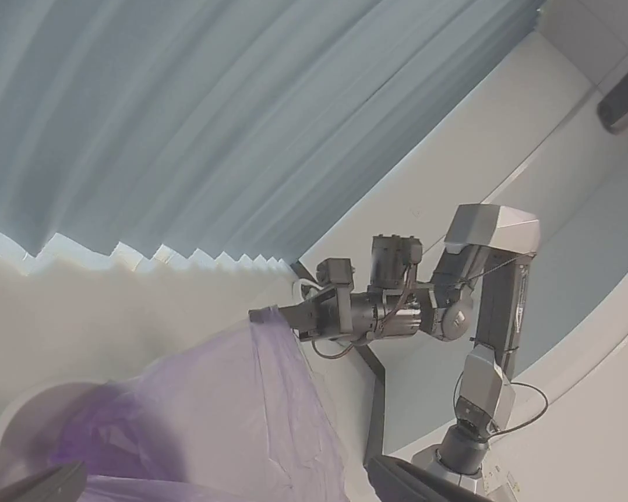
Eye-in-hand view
From the camera, how far is point column 363, row 91 (centimetres)? No need to be exact. Leave out the unit. Answer: 112
As seen in the photo, which lies farther from the camera: point column 174, row 189 or point column 423, row 67? Answer: point column 423, row 67
Is point column 363, row 354 out past 300 cm from the camera? Write 1 for yes and 0 for no. Answer: 0
What is the depth value of point column 69, row 180 (centimetres)? No need to be exact. Leave out the unit. Answer: 47
Is point column 133, row 120 nearer than 29 cm to the camera or not? Write 1 for yes and 0 for no. Answer: 0
How far from point column 174, row 189 is point column 423, row 67 (centimetres)? No need to be exact. Leave out the unit. Answer: 115
Compute the norm of the vector from point column 363, row 354 to point column 69, row 180. Use centimetres. No need to be exact. Leave out the unit. Answer: 209
